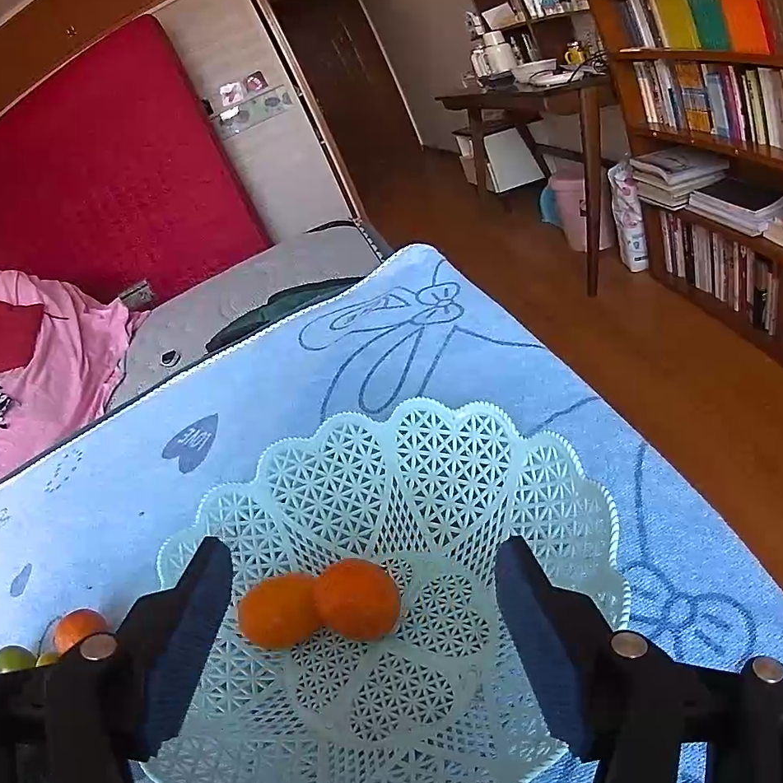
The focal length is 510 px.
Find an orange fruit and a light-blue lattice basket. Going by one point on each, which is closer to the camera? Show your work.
Orange fruit: pixel (357, 598), depth ≈ 20.9 cm
Light-blue lattice basket: pixel (334, 750), depth ≈ 18.2 cm
Depths: 18.2 < 20.9
Closer: light-blue lattice basket
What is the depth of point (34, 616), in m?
0.338
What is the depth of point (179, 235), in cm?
278.8
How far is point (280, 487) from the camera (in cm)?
27.7
